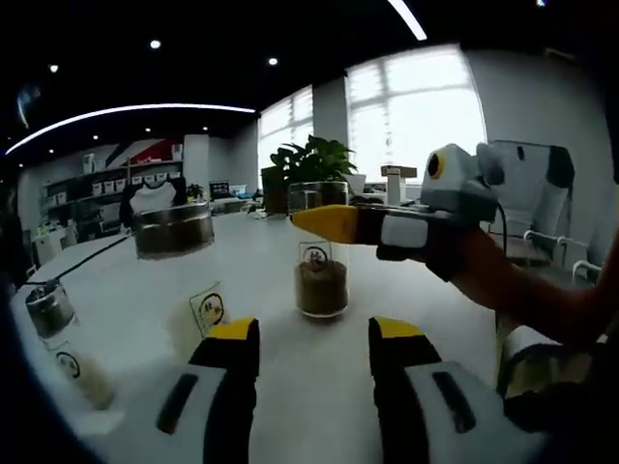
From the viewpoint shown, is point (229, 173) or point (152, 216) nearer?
point (152, 216)

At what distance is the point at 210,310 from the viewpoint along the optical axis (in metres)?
0.10

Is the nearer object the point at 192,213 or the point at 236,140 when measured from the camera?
the point at 192,213

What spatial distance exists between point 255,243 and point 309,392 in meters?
0.42

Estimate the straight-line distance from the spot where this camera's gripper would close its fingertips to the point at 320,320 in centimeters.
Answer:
7.5

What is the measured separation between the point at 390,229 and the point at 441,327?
0.12 metres

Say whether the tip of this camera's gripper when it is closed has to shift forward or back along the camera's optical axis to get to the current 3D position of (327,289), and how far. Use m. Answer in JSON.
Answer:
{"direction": "forward", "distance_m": 0.052}

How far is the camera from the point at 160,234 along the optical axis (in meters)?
0.08

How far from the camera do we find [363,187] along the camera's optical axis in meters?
1.40

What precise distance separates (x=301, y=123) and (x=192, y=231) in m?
3.43

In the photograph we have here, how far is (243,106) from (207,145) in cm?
174.7

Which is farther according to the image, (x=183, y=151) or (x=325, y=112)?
(x=183, y=151)

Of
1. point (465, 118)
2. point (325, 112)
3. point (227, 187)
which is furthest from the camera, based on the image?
point (227, 187)

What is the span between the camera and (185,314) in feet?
0.30

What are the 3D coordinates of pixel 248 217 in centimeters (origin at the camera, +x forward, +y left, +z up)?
(95.8, 33.4, 6.3)

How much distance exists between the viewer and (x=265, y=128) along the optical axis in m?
3.71

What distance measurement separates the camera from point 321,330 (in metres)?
0.17

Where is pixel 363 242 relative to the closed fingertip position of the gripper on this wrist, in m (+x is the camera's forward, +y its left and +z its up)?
(0.014, -0.035, 0.043)

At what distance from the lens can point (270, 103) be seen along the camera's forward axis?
3392 mm

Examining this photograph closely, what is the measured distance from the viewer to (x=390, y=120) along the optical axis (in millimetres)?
2035

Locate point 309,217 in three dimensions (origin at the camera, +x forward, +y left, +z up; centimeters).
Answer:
(14.4, 0.5, 1.0)

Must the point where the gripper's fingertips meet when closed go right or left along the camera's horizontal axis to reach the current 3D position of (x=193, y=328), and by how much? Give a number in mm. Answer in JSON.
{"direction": "left", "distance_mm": 69}

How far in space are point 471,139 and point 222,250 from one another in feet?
7.34

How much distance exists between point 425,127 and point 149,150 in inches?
210.27

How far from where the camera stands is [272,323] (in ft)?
0.60

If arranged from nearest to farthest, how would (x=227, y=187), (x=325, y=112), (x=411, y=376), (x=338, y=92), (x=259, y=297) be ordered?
(x=411, y=376) < (x=259, y=297) < (x=338, y=92) < (x=325, y=112) < (x=227, y=187)

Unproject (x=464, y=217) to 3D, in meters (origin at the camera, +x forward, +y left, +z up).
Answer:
(0.129, -0.117, 0.011)
